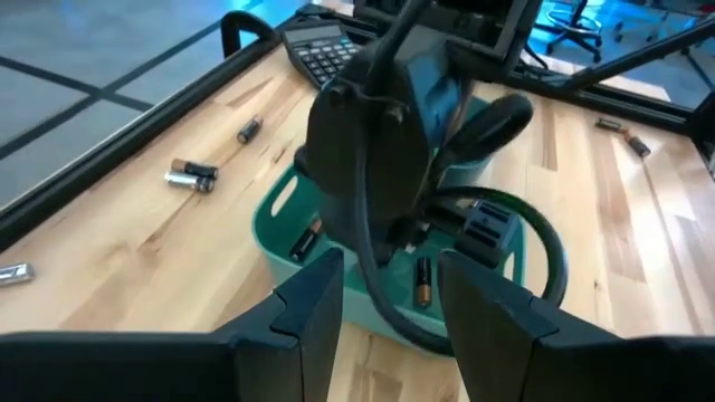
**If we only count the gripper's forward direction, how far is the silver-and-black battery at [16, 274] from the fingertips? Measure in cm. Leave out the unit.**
15.5

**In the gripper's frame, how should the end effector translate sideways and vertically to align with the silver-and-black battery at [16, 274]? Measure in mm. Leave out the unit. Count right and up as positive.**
(-289, -96)

